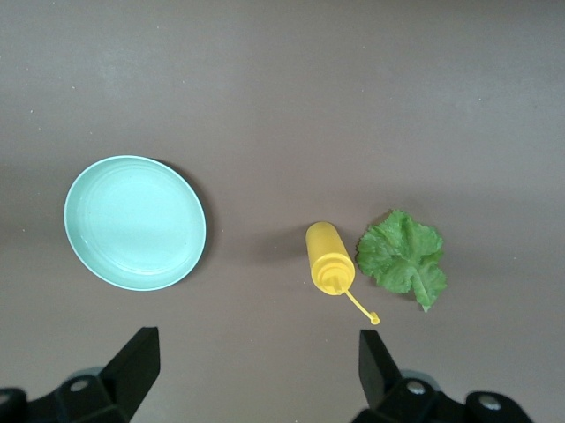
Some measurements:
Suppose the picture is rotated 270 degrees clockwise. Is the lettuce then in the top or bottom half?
top
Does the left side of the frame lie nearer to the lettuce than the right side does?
no
